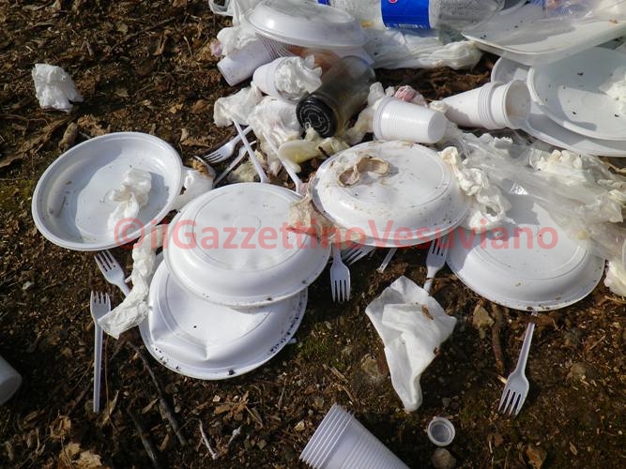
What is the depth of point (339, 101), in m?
0.800
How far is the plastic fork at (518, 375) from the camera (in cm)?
60.1
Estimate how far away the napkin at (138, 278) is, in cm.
64.4
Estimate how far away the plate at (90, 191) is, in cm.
73.9
